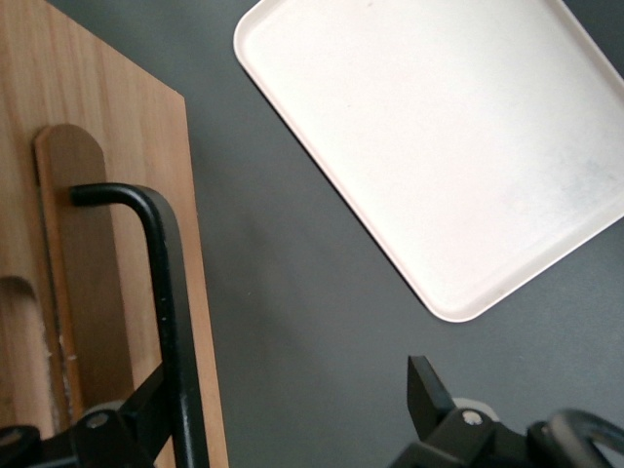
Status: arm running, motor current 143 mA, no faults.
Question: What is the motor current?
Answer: 143 mA

Question: is the point at (289, 253) behind the dark bar handle at (165, 292) depth-wise
Answer: Yes

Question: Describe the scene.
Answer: A pale, round-cornered tray lies on a plain dark grey surface. To the left is a light wooden object with a black bar handle mounted on a darker wood strip. Black gripper parts are visible along the bottom edge.

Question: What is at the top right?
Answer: A white tray with rounded corners

Question: Please report the distance between the lens and the point at (296, 305).
Answer: Approximately 406 mm.

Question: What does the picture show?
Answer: A wrist camera view of a white tray on a grey surface beside a wooden piece with a black handle, with gripper parts at the bottom.

